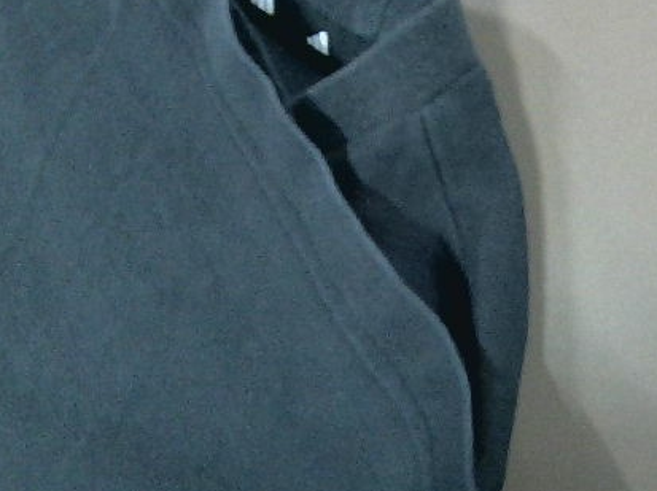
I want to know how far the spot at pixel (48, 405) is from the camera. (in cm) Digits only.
20.9
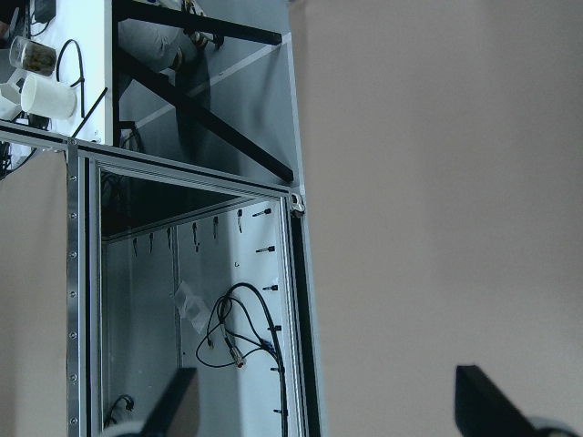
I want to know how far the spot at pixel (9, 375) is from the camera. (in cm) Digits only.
86.7
